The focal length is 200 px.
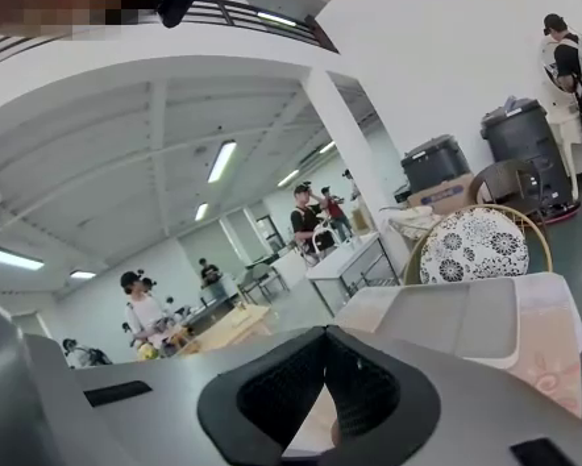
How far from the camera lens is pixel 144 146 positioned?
1.933 m

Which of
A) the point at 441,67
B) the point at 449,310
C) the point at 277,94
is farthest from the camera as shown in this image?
the point at 277,94

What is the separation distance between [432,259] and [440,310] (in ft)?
1.215

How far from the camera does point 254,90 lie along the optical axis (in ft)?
6.600

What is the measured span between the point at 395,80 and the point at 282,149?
2754 mm

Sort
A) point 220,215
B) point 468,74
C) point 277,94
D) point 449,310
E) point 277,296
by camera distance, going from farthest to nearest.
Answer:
1. point 220,215
2. point 277,296
3. point 277,94
4. point 468,74
5. point 449,310

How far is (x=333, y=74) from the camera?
1902 mm

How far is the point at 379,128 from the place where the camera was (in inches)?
158.56

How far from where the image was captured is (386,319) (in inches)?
17.24

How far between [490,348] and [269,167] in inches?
181.73

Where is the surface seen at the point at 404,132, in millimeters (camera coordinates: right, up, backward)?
(1371, 1261, -2047)

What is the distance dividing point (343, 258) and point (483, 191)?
1280 mm

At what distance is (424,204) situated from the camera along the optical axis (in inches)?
57.24

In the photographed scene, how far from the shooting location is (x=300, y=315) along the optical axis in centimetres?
280.5

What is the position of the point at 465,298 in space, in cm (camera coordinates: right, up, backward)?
(37.6, -14.7, -32.5)

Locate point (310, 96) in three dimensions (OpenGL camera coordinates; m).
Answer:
(0.165, 1.452, -1.872)

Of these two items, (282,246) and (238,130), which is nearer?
(238,130)

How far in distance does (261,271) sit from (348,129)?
320.6 cm

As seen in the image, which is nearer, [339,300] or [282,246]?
[339,300]

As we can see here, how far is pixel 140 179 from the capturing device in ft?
8.042

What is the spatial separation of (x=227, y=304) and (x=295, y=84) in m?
3.409

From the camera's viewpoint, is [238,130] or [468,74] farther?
[238,130]

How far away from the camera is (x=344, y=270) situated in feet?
4.772
